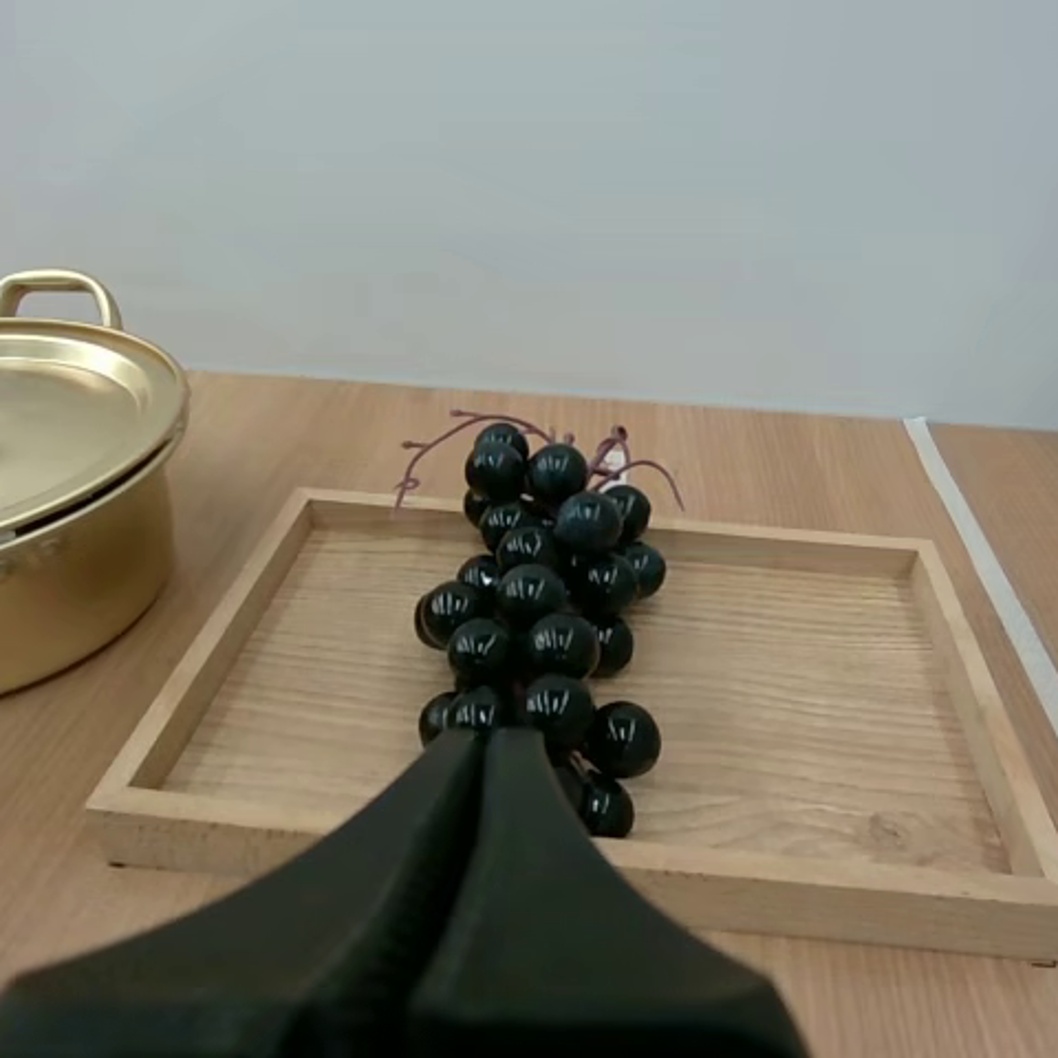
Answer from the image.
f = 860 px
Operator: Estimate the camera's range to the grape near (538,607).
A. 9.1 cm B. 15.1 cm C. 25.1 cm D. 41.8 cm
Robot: C
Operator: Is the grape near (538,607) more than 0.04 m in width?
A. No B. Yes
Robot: A
